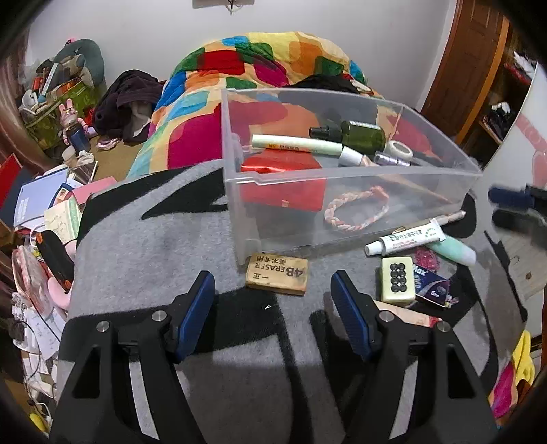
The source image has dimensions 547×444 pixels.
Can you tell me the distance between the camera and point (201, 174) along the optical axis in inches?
7.83

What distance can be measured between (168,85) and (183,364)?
733 millimetres

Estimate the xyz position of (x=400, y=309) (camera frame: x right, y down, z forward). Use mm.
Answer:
(86, 60, 114)

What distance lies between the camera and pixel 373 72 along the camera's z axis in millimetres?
1455

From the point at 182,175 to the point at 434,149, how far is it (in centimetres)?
30.4

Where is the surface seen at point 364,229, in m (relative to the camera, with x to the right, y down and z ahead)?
(0.073, 0.008, 0.159)

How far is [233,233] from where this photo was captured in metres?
0.120

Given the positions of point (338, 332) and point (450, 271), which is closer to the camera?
point (338, 332)

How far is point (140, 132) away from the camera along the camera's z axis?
63.3 centimetres

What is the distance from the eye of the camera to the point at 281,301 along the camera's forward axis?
0.427 feet

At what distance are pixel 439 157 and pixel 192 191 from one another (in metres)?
0.287

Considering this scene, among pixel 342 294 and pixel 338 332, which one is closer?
pixel 342 294

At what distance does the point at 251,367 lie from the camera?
102 millimetres

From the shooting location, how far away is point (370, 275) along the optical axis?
14.5 cm

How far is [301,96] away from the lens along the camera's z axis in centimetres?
20.6

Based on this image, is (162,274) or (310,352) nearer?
(310,352)

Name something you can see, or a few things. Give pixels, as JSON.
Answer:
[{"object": "clear bin", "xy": [342, 178]}]

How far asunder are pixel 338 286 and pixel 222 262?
8.3cm
